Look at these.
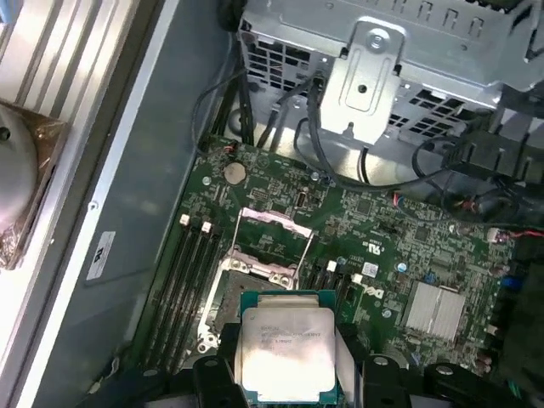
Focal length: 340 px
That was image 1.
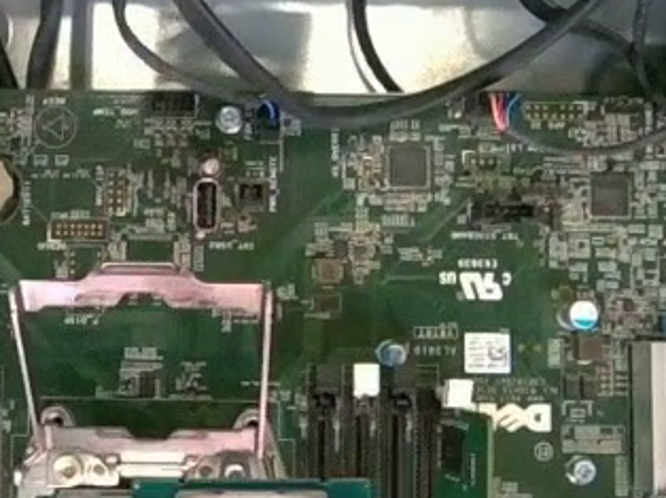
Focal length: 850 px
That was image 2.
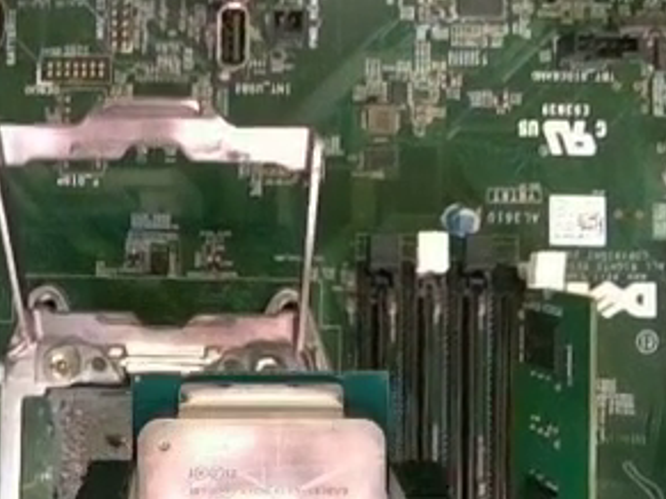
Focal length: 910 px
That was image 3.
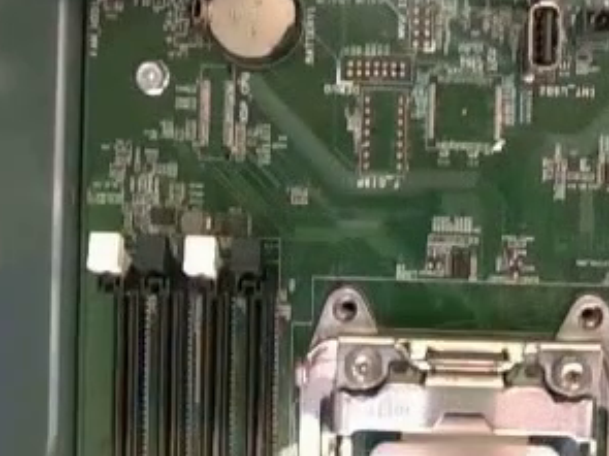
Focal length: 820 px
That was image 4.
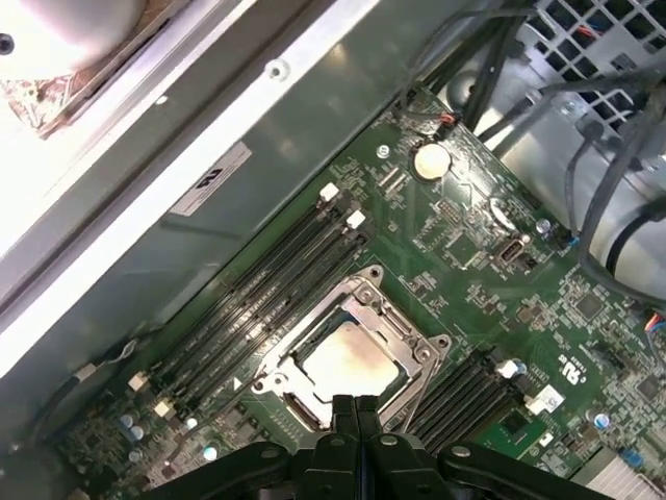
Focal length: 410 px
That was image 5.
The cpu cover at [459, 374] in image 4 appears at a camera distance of 18 cm.
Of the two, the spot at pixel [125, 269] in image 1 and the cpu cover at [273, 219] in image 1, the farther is the cpu cover at [273, 219] in image 1.
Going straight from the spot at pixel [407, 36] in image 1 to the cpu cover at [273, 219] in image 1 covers 18 cm.
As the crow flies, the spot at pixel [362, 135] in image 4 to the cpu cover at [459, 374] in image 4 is 6 cm.
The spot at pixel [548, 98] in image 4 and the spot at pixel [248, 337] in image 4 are 9 cm apart.
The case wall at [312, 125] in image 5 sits 16 cm from the camera.
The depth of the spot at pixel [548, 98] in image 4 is 18 cm.
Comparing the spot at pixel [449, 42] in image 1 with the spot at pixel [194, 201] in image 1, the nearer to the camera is the spot at pixel [449, 42] in image 1.
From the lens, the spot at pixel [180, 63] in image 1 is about 22 cm away.
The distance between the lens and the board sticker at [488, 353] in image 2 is 25 cm.
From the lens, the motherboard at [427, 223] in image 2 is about 25 cm away.
